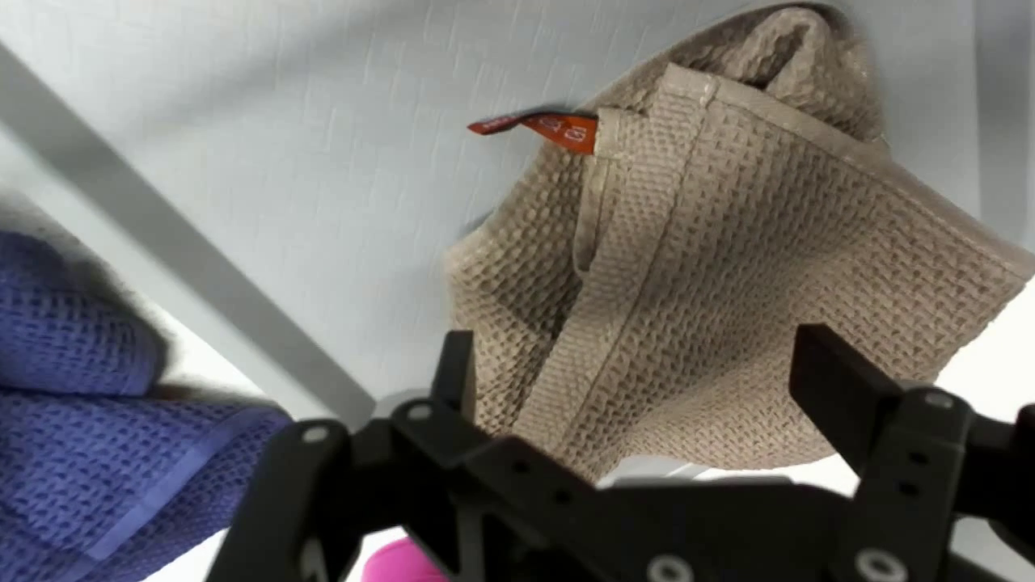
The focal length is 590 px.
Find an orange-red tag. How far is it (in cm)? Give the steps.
Location: (569, 130)
Edges: (494, 118), (594, 136)
Size in pixels = √((594 - 494)² + (136 - 118)²) = 102 px
Physical size ≈ 3.4 cm
Distance = focal length · physical size / size in pixels = 590 · 3.4 / 102 = 19.7 cm
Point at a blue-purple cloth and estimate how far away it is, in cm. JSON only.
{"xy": [127, 466], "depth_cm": 20.2}
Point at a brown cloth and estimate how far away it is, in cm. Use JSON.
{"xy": [741, 225], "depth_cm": 18.4}
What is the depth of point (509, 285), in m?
0.193
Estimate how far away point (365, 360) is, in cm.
23.6
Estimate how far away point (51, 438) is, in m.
0.197
